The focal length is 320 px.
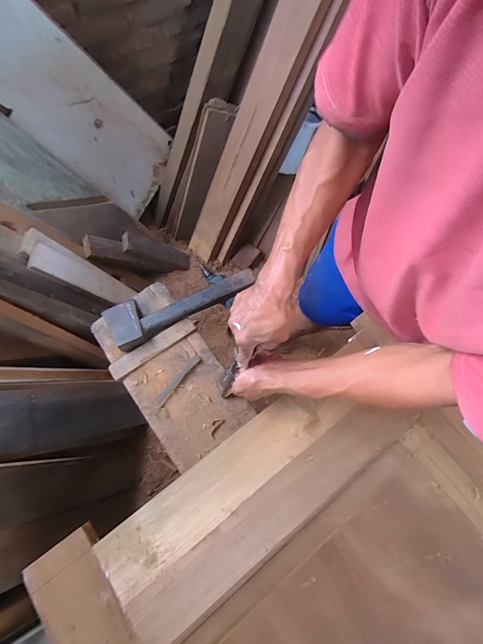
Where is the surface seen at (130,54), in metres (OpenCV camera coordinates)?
(-0.361, -0.872, 1.035)

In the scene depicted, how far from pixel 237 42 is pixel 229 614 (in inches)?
56.43

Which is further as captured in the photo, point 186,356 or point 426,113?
point 186,356

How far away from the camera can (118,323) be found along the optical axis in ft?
2.214

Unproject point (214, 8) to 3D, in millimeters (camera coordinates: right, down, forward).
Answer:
(-80, -938, 953)

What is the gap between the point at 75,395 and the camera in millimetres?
882

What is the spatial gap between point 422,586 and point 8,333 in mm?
1043

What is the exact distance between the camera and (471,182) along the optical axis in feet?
0.728

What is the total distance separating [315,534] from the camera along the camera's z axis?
534mm

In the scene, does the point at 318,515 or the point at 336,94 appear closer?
the point at 336,94

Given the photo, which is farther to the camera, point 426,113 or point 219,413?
point 219,413

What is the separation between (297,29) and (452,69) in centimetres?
92.6

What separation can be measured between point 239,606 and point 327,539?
0.171m

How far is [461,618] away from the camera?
501mm

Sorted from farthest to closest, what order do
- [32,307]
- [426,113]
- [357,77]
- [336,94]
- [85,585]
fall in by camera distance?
1. [32,307]
2. [85,585]
3. [336,94]
4. [357,77]
5. [426,113]

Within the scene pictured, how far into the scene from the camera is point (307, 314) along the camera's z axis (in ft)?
3.021

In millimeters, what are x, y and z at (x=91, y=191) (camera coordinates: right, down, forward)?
(-471, -411, 1000)

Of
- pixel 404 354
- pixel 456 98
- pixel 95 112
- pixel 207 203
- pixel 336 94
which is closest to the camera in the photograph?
pixel 456 98

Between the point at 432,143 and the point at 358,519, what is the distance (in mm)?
562

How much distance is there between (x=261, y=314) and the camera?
1.440 feet

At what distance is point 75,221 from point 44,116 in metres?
0.287

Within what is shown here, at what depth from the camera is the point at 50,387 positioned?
82.0cm

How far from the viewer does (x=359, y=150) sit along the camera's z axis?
0.379m
